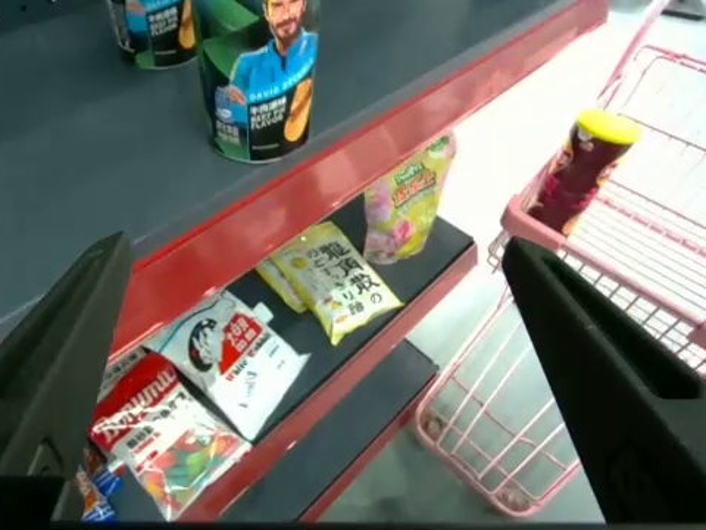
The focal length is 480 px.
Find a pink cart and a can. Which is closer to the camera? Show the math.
Pink cart: at (483, 398), depth ≈ 110.0 cm
Can: at (258, 34), depth ≈ 23.4 cm
Comparison: 23.4 < 110.0
Closer: can
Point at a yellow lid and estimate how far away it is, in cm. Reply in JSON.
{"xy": [603, 124], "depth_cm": 53.2}
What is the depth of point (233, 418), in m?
0.60
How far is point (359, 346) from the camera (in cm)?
68.7
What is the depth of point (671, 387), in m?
0.08
